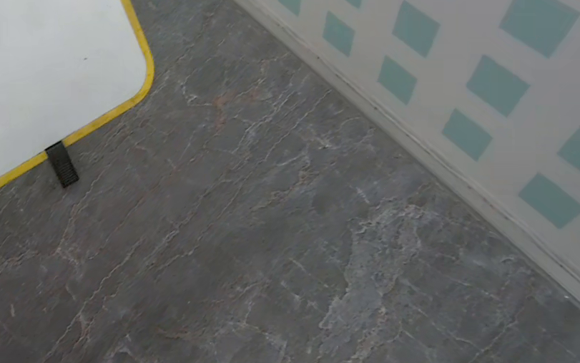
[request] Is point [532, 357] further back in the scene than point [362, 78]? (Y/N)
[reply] N
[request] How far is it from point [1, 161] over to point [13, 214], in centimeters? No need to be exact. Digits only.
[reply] 4
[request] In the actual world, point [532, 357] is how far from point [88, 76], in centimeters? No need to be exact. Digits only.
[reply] 30
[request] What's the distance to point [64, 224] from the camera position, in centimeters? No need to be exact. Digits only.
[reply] 30
